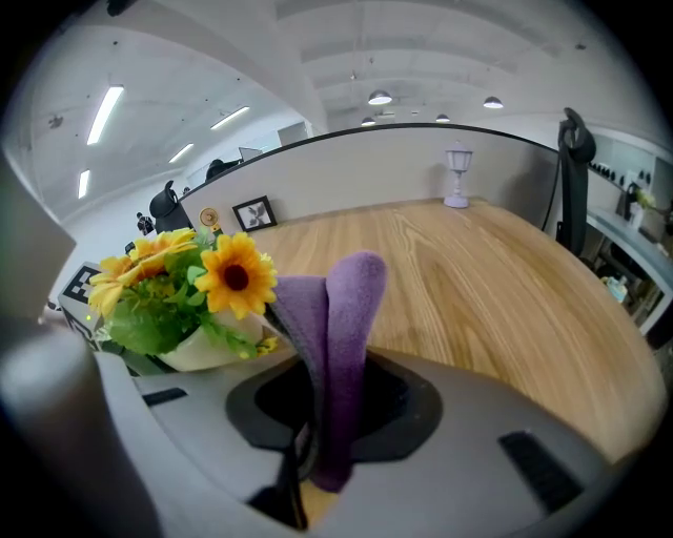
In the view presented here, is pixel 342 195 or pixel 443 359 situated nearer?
pixel 443 359

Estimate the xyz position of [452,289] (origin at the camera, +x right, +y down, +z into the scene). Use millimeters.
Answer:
(149, 31, 175)

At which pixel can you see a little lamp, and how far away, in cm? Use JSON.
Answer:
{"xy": [459, 170], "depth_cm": 33.3}

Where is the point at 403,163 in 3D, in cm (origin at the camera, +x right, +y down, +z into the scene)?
(21.1, -32.3, 42.6)

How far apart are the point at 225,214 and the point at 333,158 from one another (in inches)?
19.06

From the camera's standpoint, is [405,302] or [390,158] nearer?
[405,302]

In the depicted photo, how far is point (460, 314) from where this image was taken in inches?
5.72

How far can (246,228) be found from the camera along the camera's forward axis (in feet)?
1.865

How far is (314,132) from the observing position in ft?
12.540

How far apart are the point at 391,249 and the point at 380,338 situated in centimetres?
17.2

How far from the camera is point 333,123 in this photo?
4474 mm

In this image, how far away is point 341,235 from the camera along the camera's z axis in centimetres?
36.2

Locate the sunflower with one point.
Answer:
(233,278)

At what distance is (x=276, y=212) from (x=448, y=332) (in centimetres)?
60.1

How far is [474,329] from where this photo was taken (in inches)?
4.98

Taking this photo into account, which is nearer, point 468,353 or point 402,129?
point 468,353

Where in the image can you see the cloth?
(342, 336)

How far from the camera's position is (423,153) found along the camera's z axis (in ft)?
1.312

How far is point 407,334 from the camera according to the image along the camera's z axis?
0.146 meters

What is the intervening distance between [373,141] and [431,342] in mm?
522
